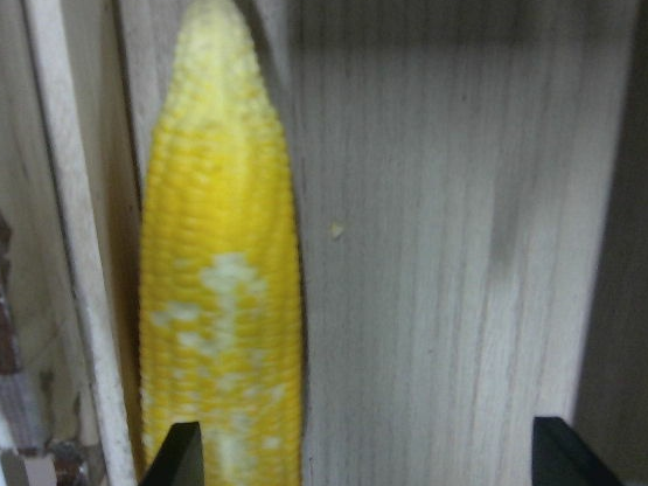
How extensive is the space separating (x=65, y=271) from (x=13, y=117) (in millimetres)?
53

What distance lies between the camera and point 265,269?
196mm

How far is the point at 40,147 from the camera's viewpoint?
167 mm

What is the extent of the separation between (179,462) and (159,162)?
0.347 feet

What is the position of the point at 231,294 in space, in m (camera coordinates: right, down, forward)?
(-0.033, 0.019, 0.193)

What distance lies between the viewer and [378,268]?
0.211 metres

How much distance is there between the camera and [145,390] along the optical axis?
0.204 m

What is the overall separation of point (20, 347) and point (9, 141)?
0.061m

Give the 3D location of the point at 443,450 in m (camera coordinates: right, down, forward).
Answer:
(0.050, 0.088, 0.230)

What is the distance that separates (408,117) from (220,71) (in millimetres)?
66

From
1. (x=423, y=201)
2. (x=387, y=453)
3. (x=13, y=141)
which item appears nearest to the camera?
(x=13, y=141)

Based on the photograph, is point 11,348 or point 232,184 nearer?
point 11,348

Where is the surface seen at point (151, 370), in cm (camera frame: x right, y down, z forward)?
(-6.4, 4.7, 20.0)

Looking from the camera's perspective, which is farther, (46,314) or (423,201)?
(423,201)

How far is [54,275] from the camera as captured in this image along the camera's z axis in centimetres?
17.6

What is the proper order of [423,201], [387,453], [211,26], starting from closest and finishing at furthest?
1. [211,26]
2. [423,201]
3. [387,453]

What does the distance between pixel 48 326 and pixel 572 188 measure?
190 millimetres

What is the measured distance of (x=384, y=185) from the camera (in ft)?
0.660

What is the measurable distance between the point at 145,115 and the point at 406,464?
17.9 centimetres

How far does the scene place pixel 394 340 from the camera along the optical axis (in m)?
0.217

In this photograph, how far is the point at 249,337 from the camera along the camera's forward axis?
0.657 ft

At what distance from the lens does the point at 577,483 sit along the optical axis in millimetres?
119

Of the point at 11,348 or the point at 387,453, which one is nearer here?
the point at 11,348
